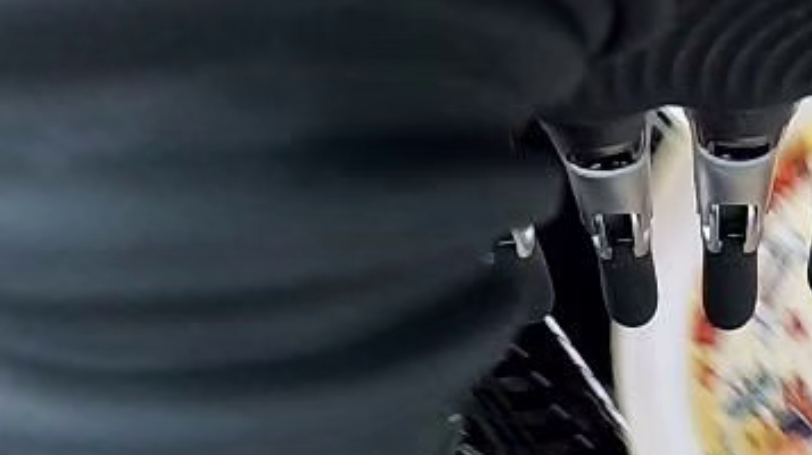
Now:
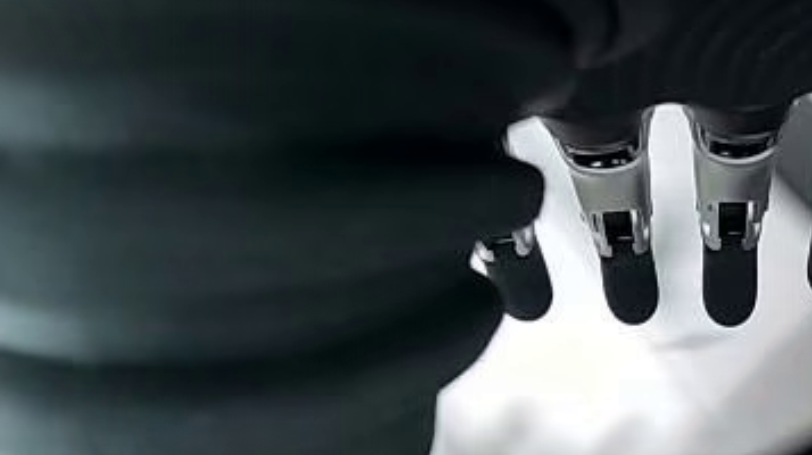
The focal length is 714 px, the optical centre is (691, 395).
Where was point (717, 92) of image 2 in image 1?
on the gripper
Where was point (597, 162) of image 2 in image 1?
on the gripper
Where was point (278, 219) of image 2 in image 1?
on the gripper
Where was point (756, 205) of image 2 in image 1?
on the gripper
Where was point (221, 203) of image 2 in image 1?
on the gripper
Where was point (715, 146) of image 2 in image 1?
on the gripper
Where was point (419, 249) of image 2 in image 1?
on the gripper
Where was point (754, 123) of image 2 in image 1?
on the gripper
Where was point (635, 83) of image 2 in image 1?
on the gripper
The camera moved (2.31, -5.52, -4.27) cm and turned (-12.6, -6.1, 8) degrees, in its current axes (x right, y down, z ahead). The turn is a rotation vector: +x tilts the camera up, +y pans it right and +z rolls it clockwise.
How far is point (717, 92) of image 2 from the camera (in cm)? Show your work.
Same point in image 1: it moves with the camera, so can't triangulate
Depth by eye ≈ 7.9 cm
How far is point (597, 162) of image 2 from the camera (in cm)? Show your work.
Same point in image 1: it moves with the camera, so can't triangulate
Depth by eye ≈ 13.8 cm
